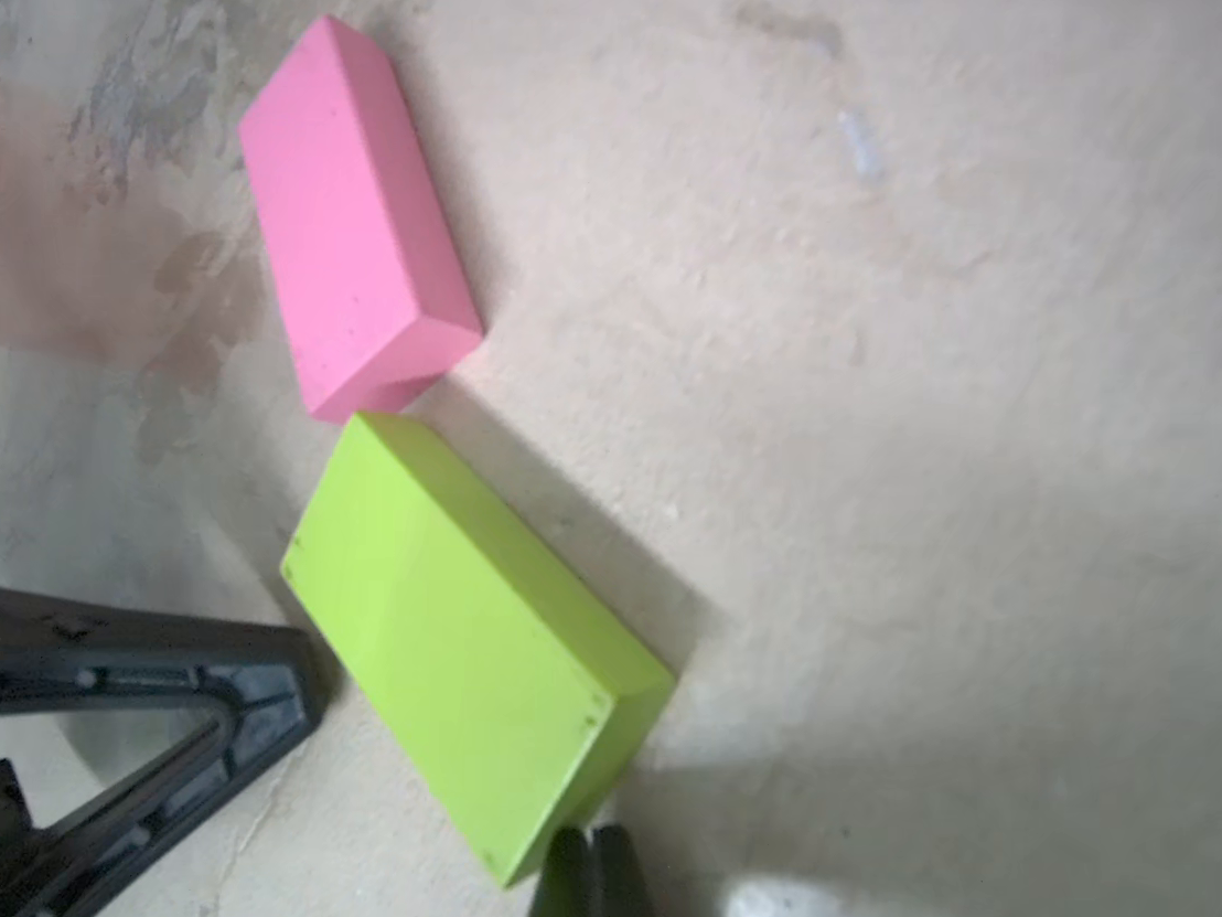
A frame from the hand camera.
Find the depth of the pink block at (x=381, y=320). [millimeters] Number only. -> 112
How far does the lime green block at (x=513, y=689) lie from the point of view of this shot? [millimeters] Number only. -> 92
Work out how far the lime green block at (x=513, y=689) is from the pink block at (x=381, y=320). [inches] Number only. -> 2.2
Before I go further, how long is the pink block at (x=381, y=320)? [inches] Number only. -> 2.5
